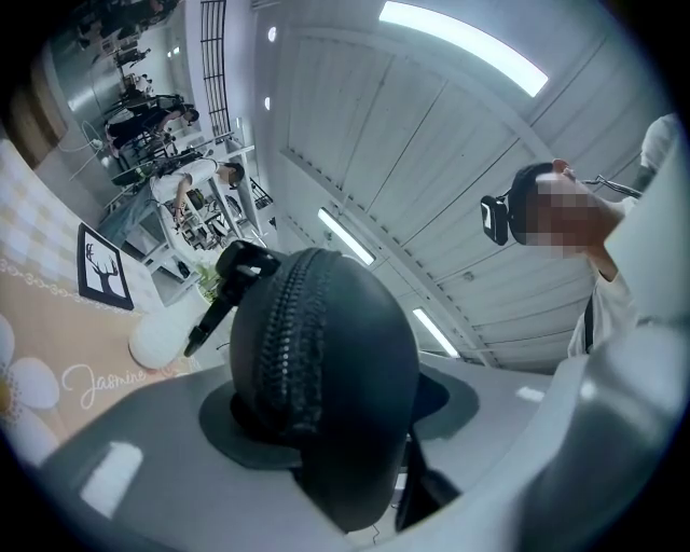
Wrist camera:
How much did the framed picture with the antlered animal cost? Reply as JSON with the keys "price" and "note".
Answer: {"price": null, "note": "The photo does not show what the framed picture cost, so I can't tell."}
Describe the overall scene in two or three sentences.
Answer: A fisheye view shows a dark, rounded object with a zipper close to the camera, on a glossy pale surface. A person in a dark cap with a device on the front stands on the right, and other people are busy at work areas in the background on the left. The room has a ribbed white ceiling with long lights.
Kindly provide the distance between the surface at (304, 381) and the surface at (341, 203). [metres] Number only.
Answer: 2.48
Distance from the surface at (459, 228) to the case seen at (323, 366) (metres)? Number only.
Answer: 2.04
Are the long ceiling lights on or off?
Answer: The long ceiling lights are on.
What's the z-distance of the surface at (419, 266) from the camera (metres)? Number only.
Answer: 2.26
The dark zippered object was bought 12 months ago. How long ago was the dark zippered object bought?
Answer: 12 months ago
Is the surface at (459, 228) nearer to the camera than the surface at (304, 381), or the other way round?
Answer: surface at (304, 381)
